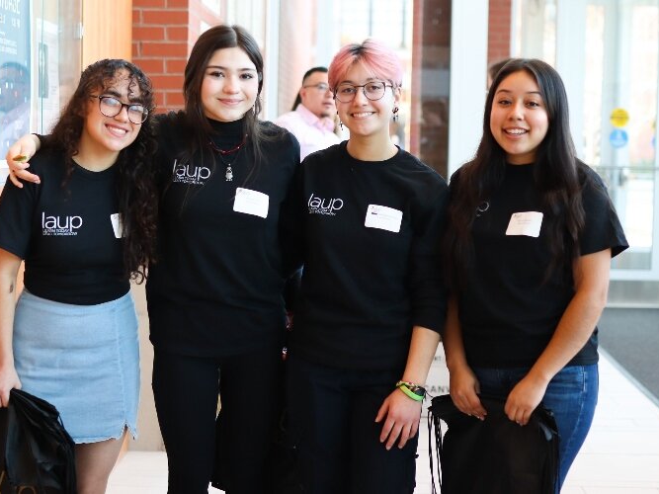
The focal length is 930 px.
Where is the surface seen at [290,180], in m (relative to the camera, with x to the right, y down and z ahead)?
(-0.11, -0.18, 2.54)

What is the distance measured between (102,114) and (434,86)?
13.4ft

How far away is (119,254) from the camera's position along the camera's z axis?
239 centimetres

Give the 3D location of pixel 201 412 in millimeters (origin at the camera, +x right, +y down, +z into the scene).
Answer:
(-348, 449, 2519)

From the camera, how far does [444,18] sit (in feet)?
19.9

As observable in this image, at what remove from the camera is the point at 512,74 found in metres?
2.35

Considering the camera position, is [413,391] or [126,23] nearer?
[413,391]

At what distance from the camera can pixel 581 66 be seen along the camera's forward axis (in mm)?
8910

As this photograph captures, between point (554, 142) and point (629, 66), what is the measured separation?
7.16 metres

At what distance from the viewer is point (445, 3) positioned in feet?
19.9

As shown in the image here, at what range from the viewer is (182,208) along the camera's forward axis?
7.99ft

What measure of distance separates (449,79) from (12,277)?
4.25m

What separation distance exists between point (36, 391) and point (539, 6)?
753 centimetres

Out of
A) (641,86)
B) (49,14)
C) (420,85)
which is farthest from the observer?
(641,86)

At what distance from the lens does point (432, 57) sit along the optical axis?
20.1 feet

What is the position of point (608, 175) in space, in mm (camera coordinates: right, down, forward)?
(2682, -690, 9000)

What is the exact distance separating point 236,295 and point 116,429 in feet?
1.61

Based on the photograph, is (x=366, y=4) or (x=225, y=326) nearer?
(x=225, y=326)

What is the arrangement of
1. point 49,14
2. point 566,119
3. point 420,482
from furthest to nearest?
point 420,482 → point 49,14 → point 566,119

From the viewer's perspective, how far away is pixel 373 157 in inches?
94.1

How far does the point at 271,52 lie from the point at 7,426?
18.0 ft

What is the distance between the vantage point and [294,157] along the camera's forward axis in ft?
8.43

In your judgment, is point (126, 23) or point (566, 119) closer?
point (566, 119)
